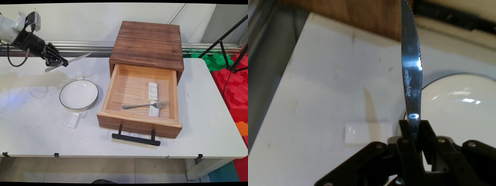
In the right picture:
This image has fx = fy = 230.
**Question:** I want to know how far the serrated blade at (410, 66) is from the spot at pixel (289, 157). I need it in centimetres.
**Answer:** 27.7 centimetres

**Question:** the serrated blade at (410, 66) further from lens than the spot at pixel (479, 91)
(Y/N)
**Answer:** N

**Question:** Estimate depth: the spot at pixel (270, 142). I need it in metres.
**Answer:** 0.377 metres

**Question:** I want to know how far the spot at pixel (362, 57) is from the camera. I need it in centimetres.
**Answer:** 42.1 centimetres

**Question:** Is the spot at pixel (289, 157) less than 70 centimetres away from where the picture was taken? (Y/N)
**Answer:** Y

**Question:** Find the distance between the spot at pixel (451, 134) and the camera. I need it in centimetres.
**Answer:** 35.1 centimetres

